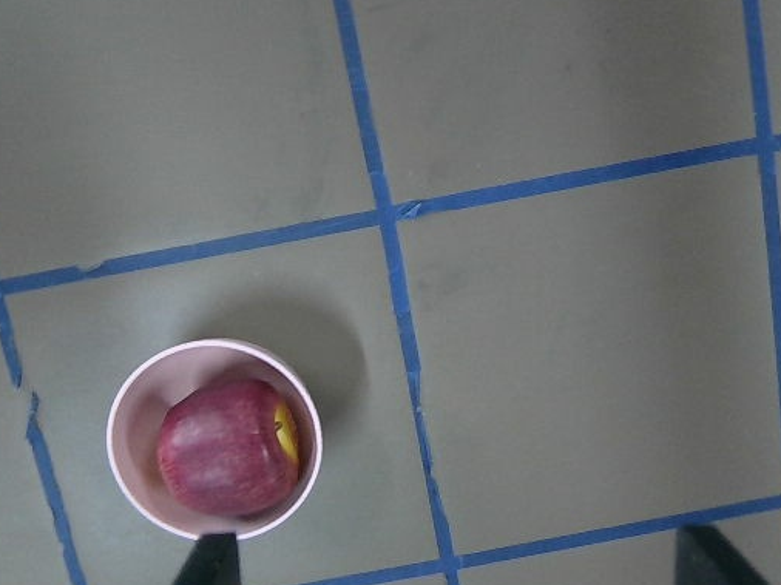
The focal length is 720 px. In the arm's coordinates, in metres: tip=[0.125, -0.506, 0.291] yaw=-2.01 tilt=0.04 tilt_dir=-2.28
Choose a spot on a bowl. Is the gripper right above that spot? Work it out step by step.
Bowl: at (199, 363)
Spot straight below the gripper: (407, 328)
Gap right in the picture ≈ -0.127 m
Gap up in the picture ≈ -0.016 m
Picture right, in the arm's axes = (cos(yaw), sin(yaw)) = (cos(-2.01), sin(-2.01)) = (-0.425, -0.905)
Picture up, in the arm's axes = (-sin(yaw), cos(yaw)) = (0.905, -0.425)
Move = gap right × picture right + gap up × picture up = -0.127 × (-0.425, -0.905) + (-0.016) × (0.905, -0.425) = (0.039, 0.122) m
Goal = tip + move = (0.125, -0.506) + (0.039, 0.122) = (0.164, -0.384) m
Length of the move = √(0.039² + 0.122²) = 0.128 m
Lined up (within 0.02 m)? 0.128 ≥ 0.02, so no
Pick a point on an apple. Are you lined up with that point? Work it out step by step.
Apple: at (227, 443)
Spot straight below the gripper: (407, 328)
Gap right in the picture ≈ -0.100 m
Gap up in the picture ≈ -0.048 m
Picture right, in the arm's axes = (cos(yaw), sin(yaw)) = (cos(-2.01), sin(-2.01)) = (-0.425, -0.905)
Picture up, in the arm's axes = (-sin(yaw), cos(yaw)) = (0.905, -0.425)
Move = gap right × picture right + gap up × picture up = -0.100 × (-0.425, -0.905) + (-0.048) × (0.905, -0.425) = (-0.001, 0.111) m
Goal = tip + move = (0.125, -0.506) + (-0.001, 0.111) = (0.124, -0.395) m
Length of the move = √((-0.001)² + 0.111²) = 0.111 m
Lined up (within 0.02 m)? 0.111 ≥ 0.02, so no
